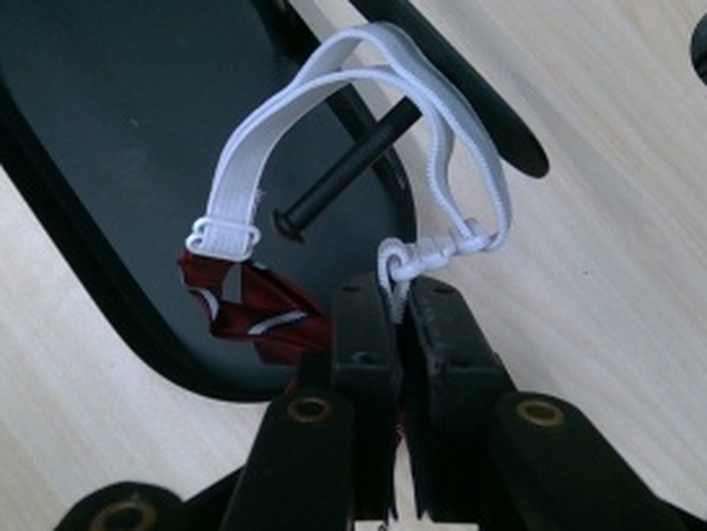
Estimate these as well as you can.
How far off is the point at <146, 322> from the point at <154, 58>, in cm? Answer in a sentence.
The point at <154, 58> and the point at <146, 322> are 13.7cm apart.
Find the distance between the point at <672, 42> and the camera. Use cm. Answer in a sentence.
Looking through the camera, the point at <672, 42> is about 28.6cm away.
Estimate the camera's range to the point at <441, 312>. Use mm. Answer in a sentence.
The depth of the point at <441, 312> is 92mm.
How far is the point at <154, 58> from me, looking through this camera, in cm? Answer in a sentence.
The camera sees the point at <154, 58> at a depth of 29.0cm.
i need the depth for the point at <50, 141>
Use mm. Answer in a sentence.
Seen from the camera, the point at <50, 141> lies at a depth of 291mm.
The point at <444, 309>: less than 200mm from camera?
yes
